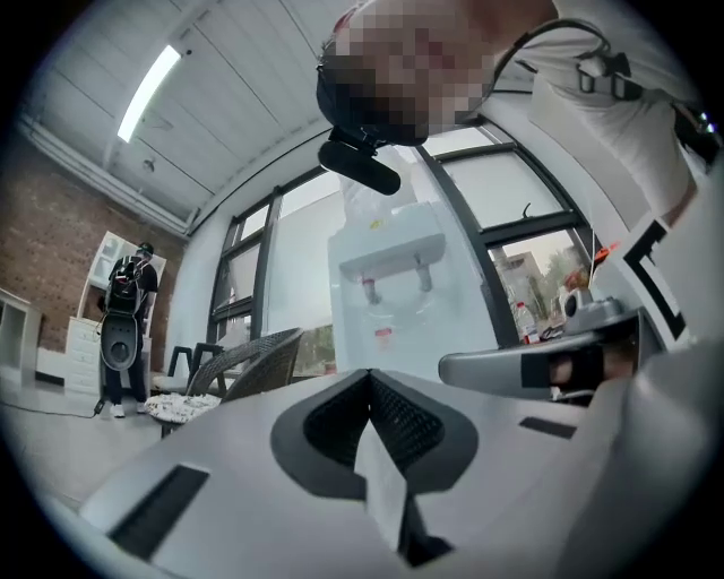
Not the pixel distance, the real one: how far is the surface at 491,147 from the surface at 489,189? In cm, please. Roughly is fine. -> 54 centimeters
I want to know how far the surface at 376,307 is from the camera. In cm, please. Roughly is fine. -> 36 centimeters
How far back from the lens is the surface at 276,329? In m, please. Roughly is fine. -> 1.26 meters
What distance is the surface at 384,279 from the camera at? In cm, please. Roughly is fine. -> 37 centimeters
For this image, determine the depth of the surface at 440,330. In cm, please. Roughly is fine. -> 30 centimeters
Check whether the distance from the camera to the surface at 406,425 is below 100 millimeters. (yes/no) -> yes
